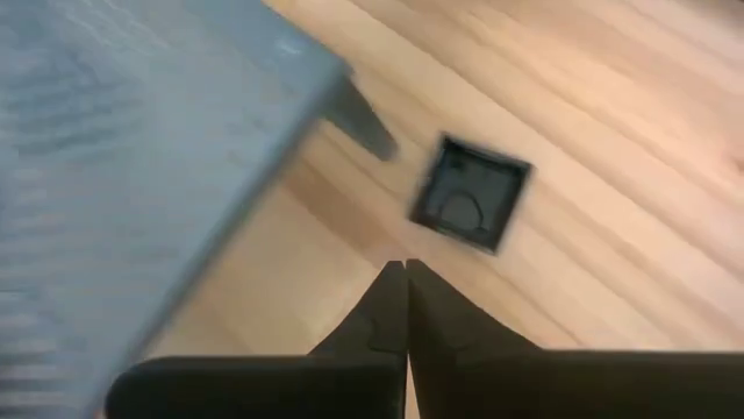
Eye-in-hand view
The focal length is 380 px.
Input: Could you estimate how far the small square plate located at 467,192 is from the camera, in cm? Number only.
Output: 25.3
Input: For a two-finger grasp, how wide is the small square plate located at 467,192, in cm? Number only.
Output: 6.0
